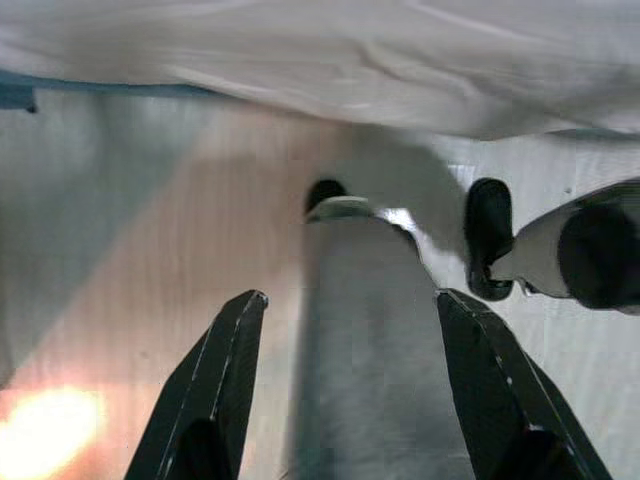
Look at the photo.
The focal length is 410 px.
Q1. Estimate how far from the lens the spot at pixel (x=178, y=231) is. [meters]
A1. 0.618 meters

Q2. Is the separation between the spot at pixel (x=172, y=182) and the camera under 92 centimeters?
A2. yes

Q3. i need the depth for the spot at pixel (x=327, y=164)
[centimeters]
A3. 60.0 centimeters

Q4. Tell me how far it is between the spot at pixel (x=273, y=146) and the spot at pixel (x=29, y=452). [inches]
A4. 26.1 inches

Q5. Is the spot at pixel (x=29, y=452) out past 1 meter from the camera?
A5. no

